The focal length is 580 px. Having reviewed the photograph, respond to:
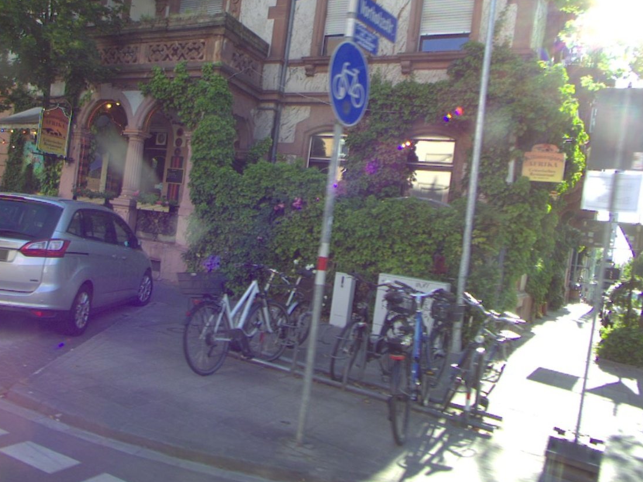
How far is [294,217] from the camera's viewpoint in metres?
10.8

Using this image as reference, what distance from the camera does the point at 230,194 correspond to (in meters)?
11.3

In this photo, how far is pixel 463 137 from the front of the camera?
39.6 feet

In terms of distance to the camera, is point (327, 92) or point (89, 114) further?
point (89, 114)

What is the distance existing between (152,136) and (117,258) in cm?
858

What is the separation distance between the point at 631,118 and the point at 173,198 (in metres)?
11.7

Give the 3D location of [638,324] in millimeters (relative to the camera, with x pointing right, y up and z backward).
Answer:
(6592, -1690, -12978)

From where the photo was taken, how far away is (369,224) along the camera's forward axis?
10.2 metres

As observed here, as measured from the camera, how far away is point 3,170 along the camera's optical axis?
59.0ft

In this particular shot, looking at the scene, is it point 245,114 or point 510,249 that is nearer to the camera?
point 510,249

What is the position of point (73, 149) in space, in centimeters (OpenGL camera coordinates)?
(-623, 223, -1390)

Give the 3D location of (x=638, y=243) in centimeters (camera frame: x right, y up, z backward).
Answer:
(679, -6, -1335)

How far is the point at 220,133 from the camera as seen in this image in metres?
11.8

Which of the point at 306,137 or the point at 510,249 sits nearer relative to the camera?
the point at 510,249

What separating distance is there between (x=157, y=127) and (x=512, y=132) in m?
9.03

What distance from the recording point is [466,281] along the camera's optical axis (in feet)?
31.4

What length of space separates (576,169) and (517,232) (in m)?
5.77

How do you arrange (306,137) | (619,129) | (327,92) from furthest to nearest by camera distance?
(306,137) > (619,129) > (327,92)

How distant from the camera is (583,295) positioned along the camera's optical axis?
4475 centimetres

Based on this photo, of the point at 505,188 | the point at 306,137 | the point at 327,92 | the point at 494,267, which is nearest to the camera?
the point at 327,92

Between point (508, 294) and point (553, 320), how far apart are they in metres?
10.3

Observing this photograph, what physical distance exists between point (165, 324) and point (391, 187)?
238 inches

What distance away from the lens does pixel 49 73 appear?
11.9 m
